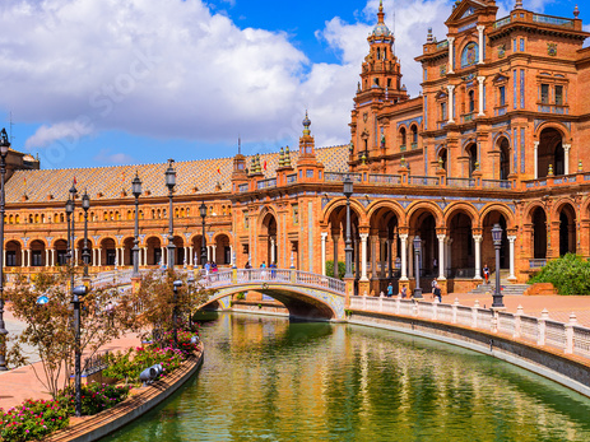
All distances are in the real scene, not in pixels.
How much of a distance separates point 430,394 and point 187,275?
62.6 ft

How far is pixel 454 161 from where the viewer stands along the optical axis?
6420 centimetres

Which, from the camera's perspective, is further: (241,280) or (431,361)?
(241,280)

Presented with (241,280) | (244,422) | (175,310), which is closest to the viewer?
(244,422)

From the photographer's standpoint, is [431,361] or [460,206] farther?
[460,206]

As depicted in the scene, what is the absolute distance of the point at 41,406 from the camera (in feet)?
57.0

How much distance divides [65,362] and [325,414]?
627 centimetres

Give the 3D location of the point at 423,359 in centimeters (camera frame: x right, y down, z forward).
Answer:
(465, 497, 3117)

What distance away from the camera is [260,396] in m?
24.4

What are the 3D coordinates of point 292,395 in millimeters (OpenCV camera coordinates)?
(-33, 4848, 24580)

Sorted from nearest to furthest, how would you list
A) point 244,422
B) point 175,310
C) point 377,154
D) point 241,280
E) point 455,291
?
point 244,422
point 175,310
point 241,280
point 455,291
point 377,154

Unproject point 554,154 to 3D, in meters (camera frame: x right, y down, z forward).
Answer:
(18.83, -4.78, 61.31)

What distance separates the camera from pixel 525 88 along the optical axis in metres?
58.2

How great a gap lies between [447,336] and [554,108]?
29.4 meters

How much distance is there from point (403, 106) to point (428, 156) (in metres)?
7.35

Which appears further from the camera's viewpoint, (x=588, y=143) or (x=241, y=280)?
(x=588, y=143)

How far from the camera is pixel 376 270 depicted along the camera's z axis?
5769 centimetres

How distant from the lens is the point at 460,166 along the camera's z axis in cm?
6381

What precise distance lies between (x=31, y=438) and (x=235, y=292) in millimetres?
31590

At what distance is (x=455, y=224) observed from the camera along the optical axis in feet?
209

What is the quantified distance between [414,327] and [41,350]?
22468 mm

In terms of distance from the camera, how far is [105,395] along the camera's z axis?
20.0 m

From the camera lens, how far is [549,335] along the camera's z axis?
2581 centimetres
